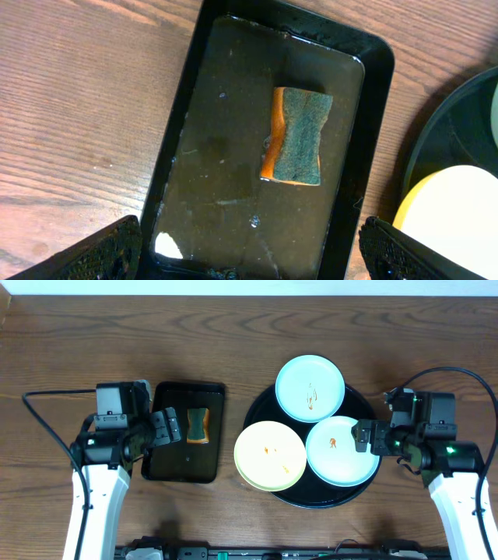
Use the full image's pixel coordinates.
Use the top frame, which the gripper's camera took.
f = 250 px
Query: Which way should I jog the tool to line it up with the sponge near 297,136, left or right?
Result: right
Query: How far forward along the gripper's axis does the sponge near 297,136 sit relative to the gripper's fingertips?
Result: 13.9 cm
